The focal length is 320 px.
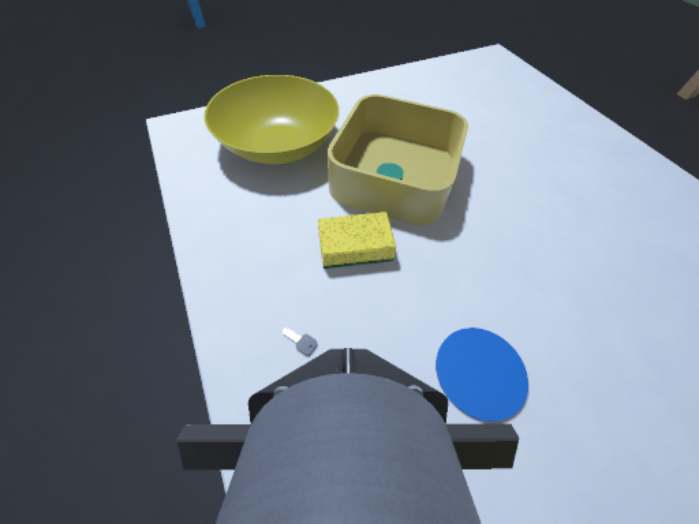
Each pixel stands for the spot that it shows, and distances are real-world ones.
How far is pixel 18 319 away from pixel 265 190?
1350 mm

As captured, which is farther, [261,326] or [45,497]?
[45,497]

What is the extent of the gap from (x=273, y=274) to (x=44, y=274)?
1.445 metres

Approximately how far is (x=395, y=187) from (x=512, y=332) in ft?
0.688

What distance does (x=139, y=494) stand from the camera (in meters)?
0.909

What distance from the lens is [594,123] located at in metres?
0.565

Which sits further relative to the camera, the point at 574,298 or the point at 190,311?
the point at 574,298

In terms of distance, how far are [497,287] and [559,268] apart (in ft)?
0.291

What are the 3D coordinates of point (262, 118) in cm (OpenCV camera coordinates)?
(-14.2, -23.6, 52.6)

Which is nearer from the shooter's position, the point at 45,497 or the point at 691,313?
the point at 691,313

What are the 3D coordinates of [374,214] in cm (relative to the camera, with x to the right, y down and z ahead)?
(3.1, -5.8, 39.4)

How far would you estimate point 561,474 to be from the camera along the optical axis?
0.279 meters

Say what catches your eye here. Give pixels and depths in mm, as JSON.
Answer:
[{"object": "key", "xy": [302, 341], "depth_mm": 332}, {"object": "sponge", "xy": [355, 240], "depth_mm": 371}, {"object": "bowl", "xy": [272, 118], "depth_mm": 530}, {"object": "coaster", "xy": [482, 374], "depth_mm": 319}, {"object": "bin", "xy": [400, 143], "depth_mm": 513}, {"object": "cylinder", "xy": [391, 171], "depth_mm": 444}]

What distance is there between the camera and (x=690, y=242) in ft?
1.394

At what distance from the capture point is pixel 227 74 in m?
2.137

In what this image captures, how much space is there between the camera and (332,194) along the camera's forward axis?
0.443 metres

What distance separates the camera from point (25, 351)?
1.115 metres

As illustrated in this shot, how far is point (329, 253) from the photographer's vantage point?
0.361 m
